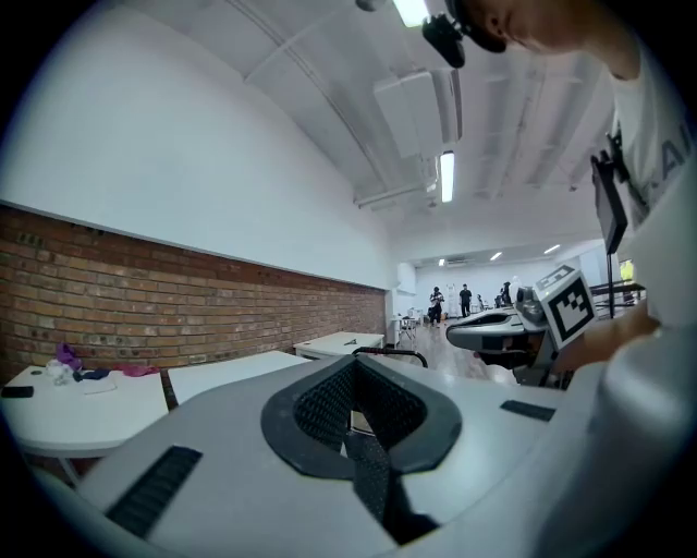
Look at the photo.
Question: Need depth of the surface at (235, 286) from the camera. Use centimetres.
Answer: That's 100.4 centimetres.

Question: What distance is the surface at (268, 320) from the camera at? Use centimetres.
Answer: Roughly 120.3 centimetres from the viewpoint.

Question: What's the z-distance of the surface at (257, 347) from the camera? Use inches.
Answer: Somewhere near 42.5 inches.

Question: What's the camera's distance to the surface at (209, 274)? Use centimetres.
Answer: I'd say 85.1 centimetres.

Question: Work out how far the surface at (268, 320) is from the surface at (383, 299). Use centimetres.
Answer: My estimate is 292.4 centimetres.

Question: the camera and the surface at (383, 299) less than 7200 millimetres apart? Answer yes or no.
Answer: Yes.

